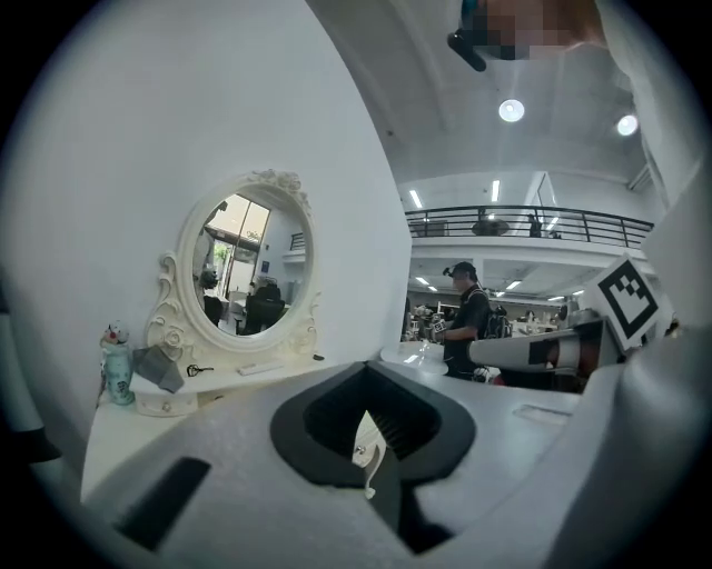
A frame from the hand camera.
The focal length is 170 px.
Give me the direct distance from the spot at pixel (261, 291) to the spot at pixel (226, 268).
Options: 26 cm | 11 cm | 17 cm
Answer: 17 cm
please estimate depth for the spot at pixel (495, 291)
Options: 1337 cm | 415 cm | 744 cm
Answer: 415 cm
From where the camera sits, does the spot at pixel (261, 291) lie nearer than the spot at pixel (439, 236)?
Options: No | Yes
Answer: Yes
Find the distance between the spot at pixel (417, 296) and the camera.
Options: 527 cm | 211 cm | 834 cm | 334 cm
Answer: 527 cm
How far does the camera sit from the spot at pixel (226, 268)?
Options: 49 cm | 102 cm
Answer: 49 cm
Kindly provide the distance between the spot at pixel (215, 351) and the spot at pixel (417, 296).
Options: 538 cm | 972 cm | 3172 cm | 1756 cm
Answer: 538 cm
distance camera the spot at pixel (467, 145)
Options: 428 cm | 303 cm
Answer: 303 cm
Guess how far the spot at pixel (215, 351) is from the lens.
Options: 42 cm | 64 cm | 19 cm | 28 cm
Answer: 42 cm
